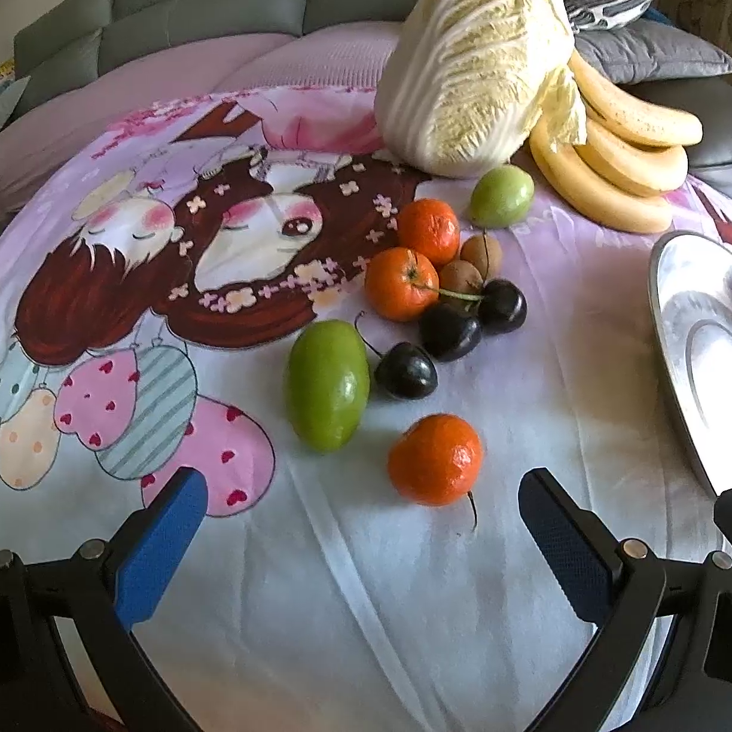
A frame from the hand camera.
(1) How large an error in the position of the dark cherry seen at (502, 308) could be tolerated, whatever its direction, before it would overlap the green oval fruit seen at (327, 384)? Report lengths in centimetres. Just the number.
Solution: 6.3
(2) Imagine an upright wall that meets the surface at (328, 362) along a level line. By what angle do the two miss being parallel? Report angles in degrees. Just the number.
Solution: 84
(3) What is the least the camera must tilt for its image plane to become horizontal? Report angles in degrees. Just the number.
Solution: 27
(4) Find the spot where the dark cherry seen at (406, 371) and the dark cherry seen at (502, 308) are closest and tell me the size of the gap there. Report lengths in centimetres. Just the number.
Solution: 3.8
